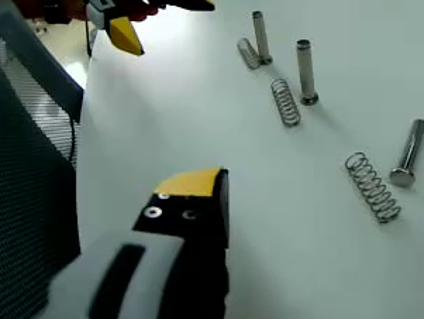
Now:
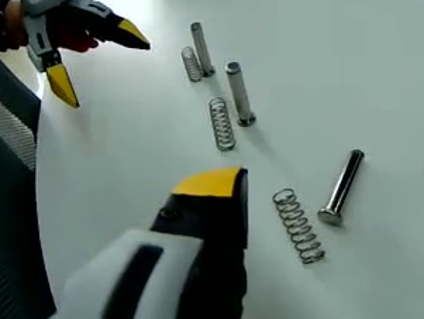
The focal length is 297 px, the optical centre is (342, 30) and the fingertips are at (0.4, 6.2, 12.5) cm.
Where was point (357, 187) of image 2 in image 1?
[422, 153]
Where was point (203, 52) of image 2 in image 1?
[263, 40]
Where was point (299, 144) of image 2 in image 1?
[363, 118]
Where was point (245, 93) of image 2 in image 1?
[312, 71]
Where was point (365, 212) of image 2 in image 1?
out of view
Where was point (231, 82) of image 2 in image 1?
[300, 59]
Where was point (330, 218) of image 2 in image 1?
[403, 178]
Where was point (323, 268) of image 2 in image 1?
[397, 228]
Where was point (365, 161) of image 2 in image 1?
out of view
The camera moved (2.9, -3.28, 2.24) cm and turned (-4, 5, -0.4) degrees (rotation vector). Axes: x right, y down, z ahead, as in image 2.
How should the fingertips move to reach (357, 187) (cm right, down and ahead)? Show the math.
Same point in image 1: (422, 153)
Lens distortion: too large to triangulate
Depth ≈ 18.6 cm
Right of the camera ≈ 1.0 cm
Down from the camera ≈ 10.8 cm
From the fingertips = (right, down, depth) − fingertips = (1.0, 10.8, 18.6) − (0.4, 6.2, 12.5) = (0.6, 4.6, 6.1) cm
Between the fingers? no
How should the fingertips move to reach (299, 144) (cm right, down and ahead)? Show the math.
Same point in image 1: (363, 118)
Lens distortion: too large to triangulate
Depth ≈ 21.8 cm
Right of the camera ≈ -3.3 cm
Down from the camera ≈ 8.9 cm
From the fingertips = (right, down, depth) − fingertips = (-3.3, 8.9, 21.8) − (0.4, 6.2, 12.5) = (-3.7, 2.7, 9.3) cm
Between the fingers? no
